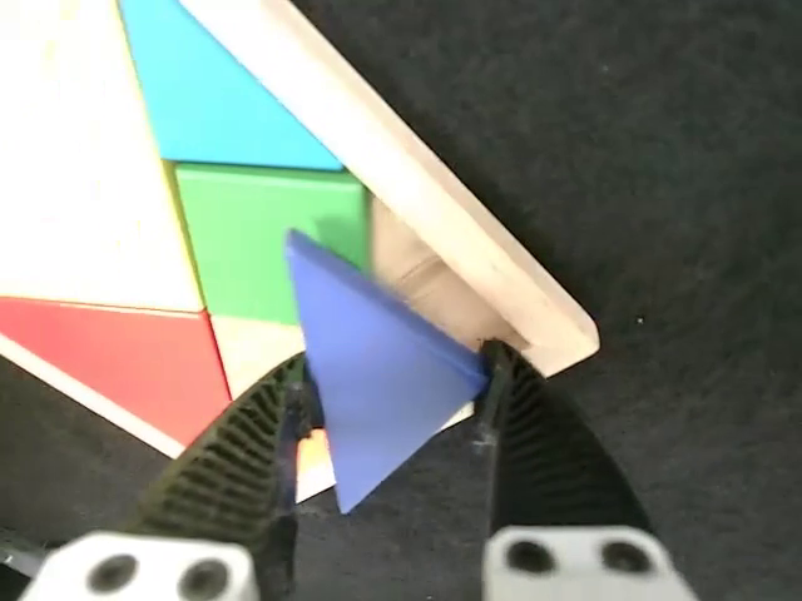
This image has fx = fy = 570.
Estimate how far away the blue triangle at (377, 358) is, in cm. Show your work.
True size ≈ 3.1 cm
Opposite edges: (312, 373), (456, 342)
Apparent size = √((456 − 312)² + (373 − 342)²) = 147 px
Distance = focal length × true size ÷ apparent size = 570 × 3.1 ÷ 147 = 12.0 cm
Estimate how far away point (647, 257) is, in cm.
11.5
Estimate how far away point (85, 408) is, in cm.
16.4
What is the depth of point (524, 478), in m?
0.09
